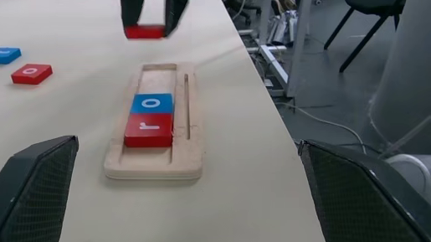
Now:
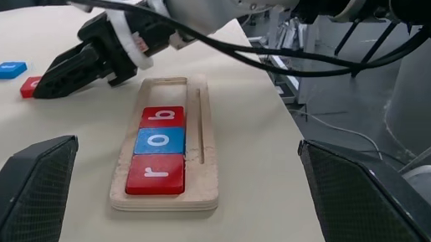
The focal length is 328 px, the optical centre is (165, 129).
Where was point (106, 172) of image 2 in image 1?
[100, 147]
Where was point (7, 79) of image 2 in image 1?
[2, 65]
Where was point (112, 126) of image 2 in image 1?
[105, 106]
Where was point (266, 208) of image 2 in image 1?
[244, 178]
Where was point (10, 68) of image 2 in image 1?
[4, 53]
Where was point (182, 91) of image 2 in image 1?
[171, 76]
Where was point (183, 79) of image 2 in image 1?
[173, 65]
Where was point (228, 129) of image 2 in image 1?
[213, 111]
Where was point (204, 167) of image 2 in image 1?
[190, 143]
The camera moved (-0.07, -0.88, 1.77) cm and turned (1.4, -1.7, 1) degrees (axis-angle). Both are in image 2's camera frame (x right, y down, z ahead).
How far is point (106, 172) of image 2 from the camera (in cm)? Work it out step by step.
In image 1: (100, 147)
Lens distortion: small
With the camera's turn undone = (100, 147) rotated by (-1.4, 1.7, -1) degrees = (110, 156)
Disparity in y = 156 − 172 = -16 px
Pixels from centre = 156 − 129 = 27 px
Depth = (focal length × move down − pixels from centre × move ahead) / disparity = (328 × (-0.88) − 27 × 1.77) / (-16) = (-288.64 − 47.79) / (-16) = -336.43 / (-16) = 21.0 cm
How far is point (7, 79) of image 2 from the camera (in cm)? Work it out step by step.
In image 1: (2, 65)
Lens distortion: small
With the camera's turn undone = (2, 65) rotated by (-1.4, 1.7, -1) degrees = (14, 77)
Disparity in x = 14 − 7 = 7 px, too small to triangulate
Estimated depth ≈ 36.1 cm
